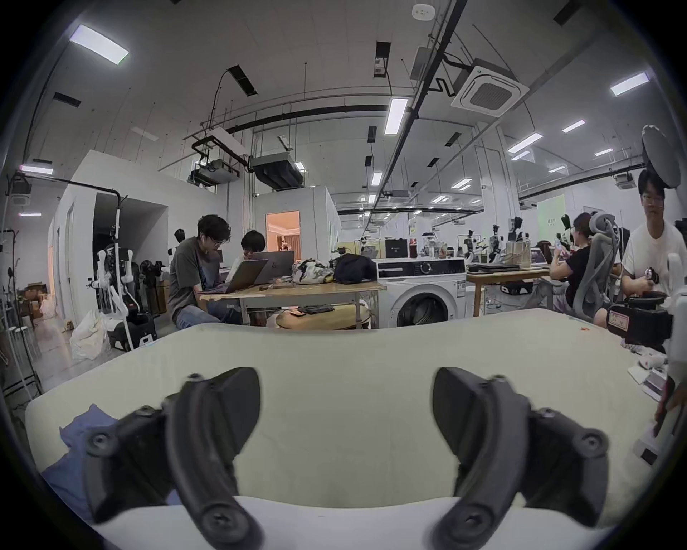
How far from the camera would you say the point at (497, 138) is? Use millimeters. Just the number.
4419

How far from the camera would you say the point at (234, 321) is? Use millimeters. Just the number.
1232

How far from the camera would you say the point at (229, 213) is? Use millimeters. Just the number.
5166

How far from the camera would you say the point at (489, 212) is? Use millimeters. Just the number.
5117

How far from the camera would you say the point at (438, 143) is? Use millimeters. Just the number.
6126

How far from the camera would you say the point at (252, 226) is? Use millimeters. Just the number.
5697

